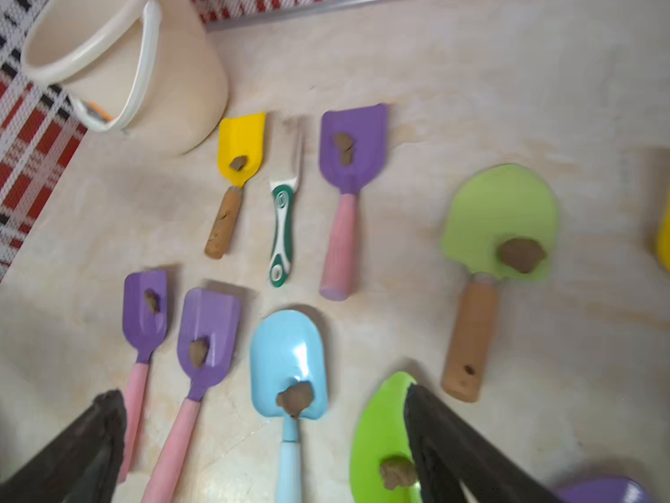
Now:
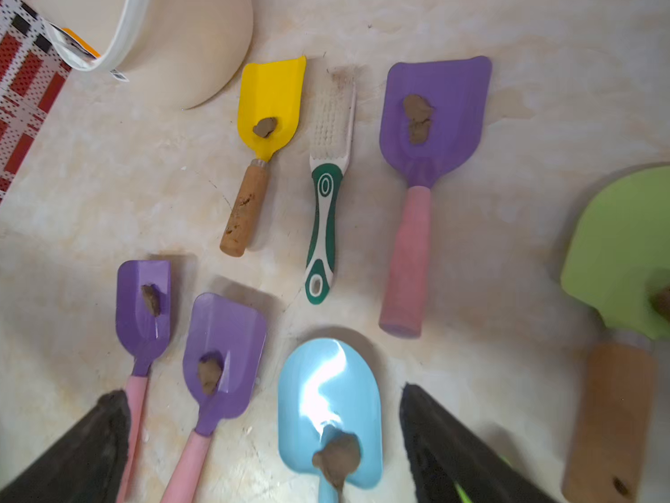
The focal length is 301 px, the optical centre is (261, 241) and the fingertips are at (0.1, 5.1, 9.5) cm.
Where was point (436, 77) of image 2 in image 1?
[354, 119]
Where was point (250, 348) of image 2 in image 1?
[229, 328]
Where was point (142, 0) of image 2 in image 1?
[144, 82]
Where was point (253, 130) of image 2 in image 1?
[229, 165]
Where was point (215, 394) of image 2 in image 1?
[203, 368]
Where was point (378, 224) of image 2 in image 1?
[321, 225]
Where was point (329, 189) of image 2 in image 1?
[285, 202]
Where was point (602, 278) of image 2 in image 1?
[467, 243]
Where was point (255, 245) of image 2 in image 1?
[233, 250]
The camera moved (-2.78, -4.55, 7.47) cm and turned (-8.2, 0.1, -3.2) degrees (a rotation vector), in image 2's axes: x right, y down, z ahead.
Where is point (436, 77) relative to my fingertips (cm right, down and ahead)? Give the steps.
In image 1: (354, 119)
Lens distortion: small
Without the rotation = (354, 119) rotated by (8.2, -0.1, 3.2) degrees = (368, 71)
Shift in x = 368 - 436 = -68 px
Pixels from centre = 368 - 261 = 107 px
Depth = (focal length × move right - pixels from centre × move ahead) / shift = (301 × (-2.78) - 107 × 7.47) / (-68) = (-836.78 - 799.29) / (-68) = -1636.07 / (-68) = 24.1 cm
Right of the camera ≈ 14.1 cm
Down from the camera ≈ -12.2 cm
From the fingertips = (right, down, depth) - fingertips = (14.1, -12.2, 24.1) - (0.1, 5.1, 9.5) = (14.0, -17.3, 14.6) cm
Between the fingers? no
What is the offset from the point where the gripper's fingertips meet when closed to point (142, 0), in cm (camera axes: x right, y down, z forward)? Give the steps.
In image 1: (144, 82)
Lens distortion: small
Without the rotation = (144, 82) rotated by (8.2, -0.1, 3.2) degrees = (143, 15)
Shift in y = 15 - 0 = 15 px
Pixels from centre = 15 - 241 = -226 px
Depth = (focal length × move down - pixels from centre × move ahead) / shift = (301 × (-4.55) - (-226) × 7.47) / 15 = (-1369.55 - (-1688.22)) / 15 = 318.67 / 15 = 21.2 cm
Right of the camera ≈ -8.5 cm
Down from the camera ≈ -15.8 cm
From the fingertips = (right, down, depth) - fingertips = (-8.5, -15.8, 21.2) - (0.1, 5.1, 9.5) = (-8.6, -20.9, 11.7) cm
Between the fingers? no
